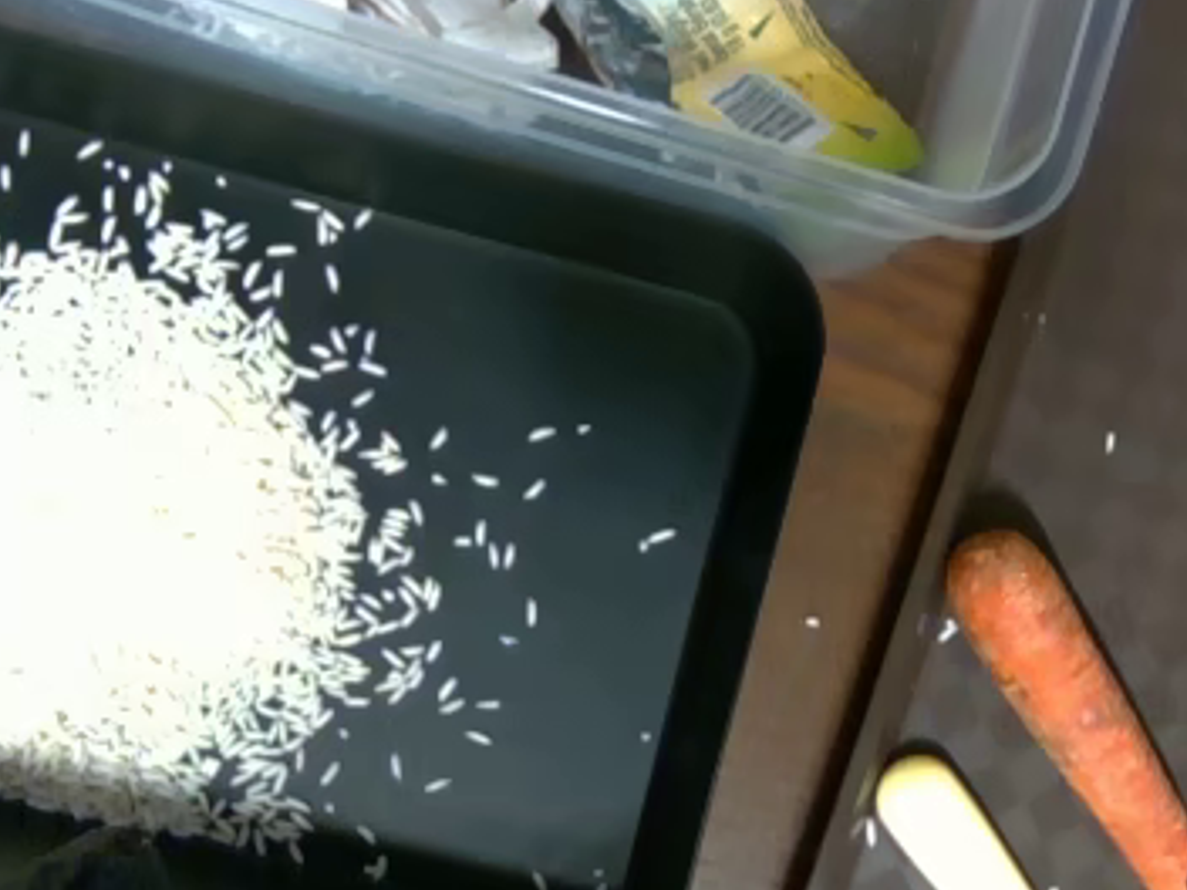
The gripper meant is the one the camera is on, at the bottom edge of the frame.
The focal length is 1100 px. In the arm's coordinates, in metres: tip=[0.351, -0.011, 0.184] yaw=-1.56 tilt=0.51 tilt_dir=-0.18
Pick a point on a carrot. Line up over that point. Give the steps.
Carrot: at (1009, 591)
Going straight down, the gripper lands at: (595, 653)
Gap right in the picture: about 0.101 m
Gap up in the picture: about 0.018 m
Picture right, in the arm's axes = (cos(yaw), sin(yaw)) = (cos(-1.56), sin(-1.56)) = (0.011, -1.000)
Picture up, in the arm's axes = (-sin(yaw), cos(yaw)) = (1.000, 0.011)
Move = gap right * picture right + gap up * picture up = 0.101 * (0.011, -1.000) + 0.018 * (1.000, 0.011) = (0.019, -0.101) m
New position = tip + move = (0.351, -0.011) + (0.019, -0.101) = (0.370, -0.112) m
Length of the move = sqrt(0.019^2 + (-0.101)^2) = 0.103 m
Lined up already (within 0.02 m)? 0.103 >= 0.02, so no
